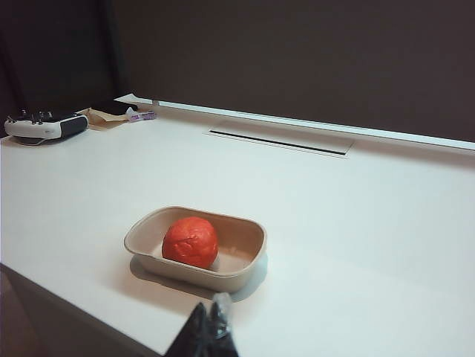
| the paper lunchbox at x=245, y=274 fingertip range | 12 in |
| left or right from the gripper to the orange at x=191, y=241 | left |
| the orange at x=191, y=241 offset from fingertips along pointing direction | 10 in |
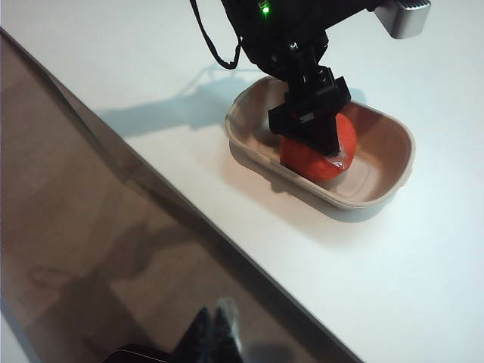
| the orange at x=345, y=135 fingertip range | 11 in |
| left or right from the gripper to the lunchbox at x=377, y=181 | right |
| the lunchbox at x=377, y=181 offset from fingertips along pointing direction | 10 in |
